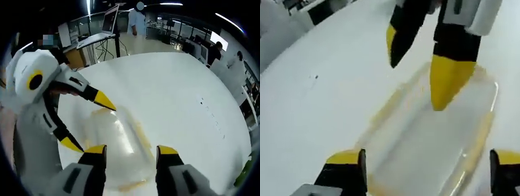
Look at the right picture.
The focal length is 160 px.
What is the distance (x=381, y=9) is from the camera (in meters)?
0.671

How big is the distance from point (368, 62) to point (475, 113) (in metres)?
0.269

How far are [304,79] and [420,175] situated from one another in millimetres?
424

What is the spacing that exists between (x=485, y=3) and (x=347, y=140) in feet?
0.856

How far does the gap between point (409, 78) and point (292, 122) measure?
29.4cm

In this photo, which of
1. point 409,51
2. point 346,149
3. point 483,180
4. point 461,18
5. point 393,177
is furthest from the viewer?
point 409,51

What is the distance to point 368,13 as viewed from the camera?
0.687 metres

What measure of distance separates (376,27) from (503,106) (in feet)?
1.540

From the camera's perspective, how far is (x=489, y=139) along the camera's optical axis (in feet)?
0.596

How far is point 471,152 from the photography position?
18.2cm

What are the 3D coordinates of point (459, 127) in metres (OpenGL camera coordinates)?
(0.094, -0.043, -0.209)

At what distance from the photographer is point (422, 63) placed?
1.058 feet

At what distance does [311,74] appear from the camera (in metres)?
0.454

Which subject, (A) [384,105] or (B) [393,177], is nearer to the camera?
(B) [393,177]

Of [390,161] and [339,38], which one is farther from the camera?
[339,38]

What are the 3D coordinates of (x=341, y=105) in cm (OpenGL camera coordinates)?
(-9.9, -1.7, -32.1)

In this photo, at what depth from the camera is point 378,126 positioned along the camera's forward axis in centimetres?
25.9

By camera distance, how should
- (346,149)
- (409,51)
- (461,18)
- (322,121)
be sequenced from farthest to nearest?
(409,51)
(322,121)
(346,149)
(461,18)

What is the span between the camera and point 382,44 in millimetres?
428

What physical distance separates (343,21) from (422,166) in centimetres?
75.6

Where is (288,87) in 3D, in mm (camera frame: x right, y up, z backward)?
(-340, 19, -462)

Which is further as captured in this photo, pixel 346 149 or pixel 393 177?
pixel 346 149

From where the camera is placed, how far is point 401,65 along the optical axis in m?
0.342
